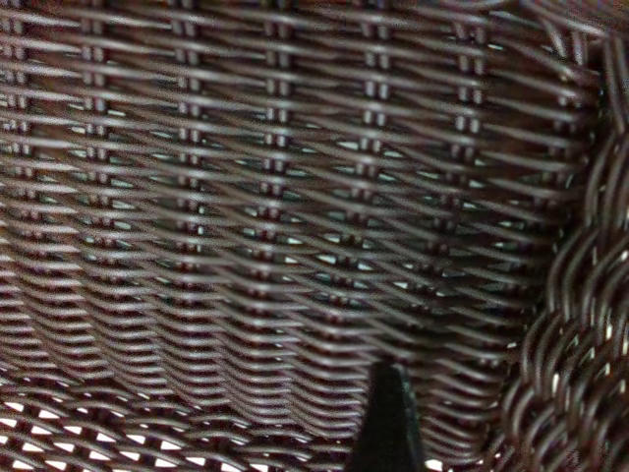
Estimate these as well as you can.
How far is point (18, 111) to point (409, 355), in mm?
~145 millimeters
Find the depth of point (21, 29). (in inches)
About 6.9 inches.
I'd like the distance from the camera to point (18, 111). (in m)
The depth is 0.187 meters.
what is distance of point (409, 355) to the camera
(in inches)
7.7 inches from the camera.
